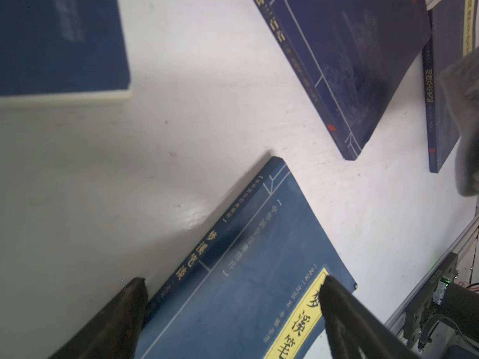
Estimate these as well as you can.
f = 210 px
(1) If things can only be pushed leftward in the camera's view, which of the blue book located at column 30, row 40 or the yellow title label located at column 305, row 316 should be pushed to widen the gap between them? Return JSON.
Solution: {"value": "the blue book"}
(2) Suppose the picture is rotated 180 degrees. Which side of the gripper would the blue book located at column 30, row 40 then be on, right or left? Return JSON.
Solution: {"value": "right"}
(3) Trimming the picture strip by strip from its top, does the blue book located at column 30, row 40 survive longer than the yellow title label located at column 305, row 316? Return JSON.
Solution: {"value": "no"}
